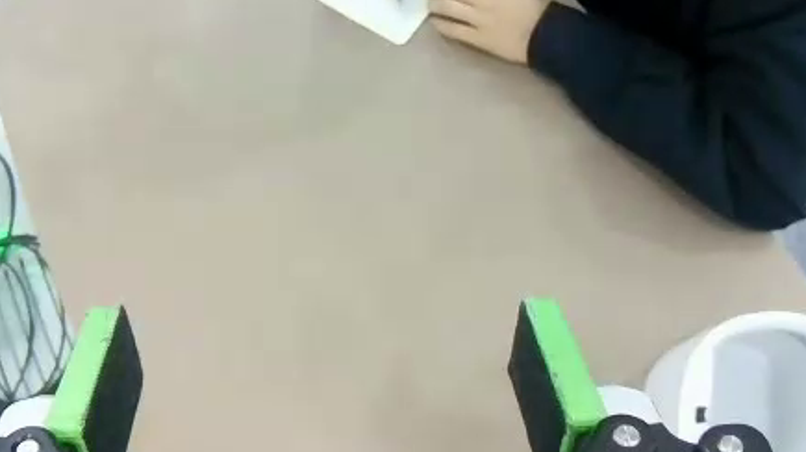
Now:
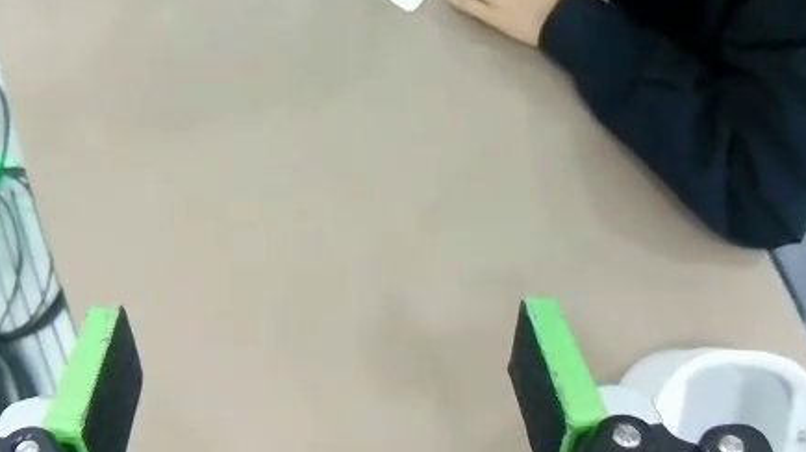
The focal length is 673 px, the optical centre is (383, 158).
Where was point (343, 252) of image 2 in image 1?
[356, 280]
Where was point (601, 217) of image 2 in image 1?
[607, 220]
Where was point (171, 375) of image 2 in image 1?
[190, 418]
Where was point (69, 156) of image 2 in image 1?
[77, 211]
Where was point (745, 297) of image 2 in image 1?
[760, 281]
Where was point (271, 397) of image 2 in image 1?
[294, 431]
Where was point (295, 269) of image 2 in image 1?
[309, 301]
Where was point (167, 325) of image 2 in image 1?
[184, 368]
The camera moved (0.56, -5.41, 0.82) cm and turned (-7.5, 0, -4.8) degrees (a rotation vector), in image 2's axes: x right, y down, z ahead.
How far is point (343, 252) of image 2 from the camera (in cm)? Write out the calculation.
In image 1: (356, 280)
Lens distortion: small
With the camera's turn undone = (356, 280) rotated by (7.5, 0, 4.8) degrees = (350, 188)
Disparity in y = 188 − 252 = -64 px
Pixels from centre = 188 − 158 = 30 px
Depth = (focal length × move down − pixels from centre × move ahead) ÷ disparity = (673 × (-5.41) − 30 × 0.82) ÷ (-64) = (-3640.93 − 24.6) ÷ (-64) = -3665.53 ÷ (-64) = 57.3 cm
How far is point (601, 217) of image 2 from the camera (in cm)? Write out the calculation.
In image 1: (607, 220)
Lens distortion: too large to triangulate
Depth by eye ≈ 55.1 cm
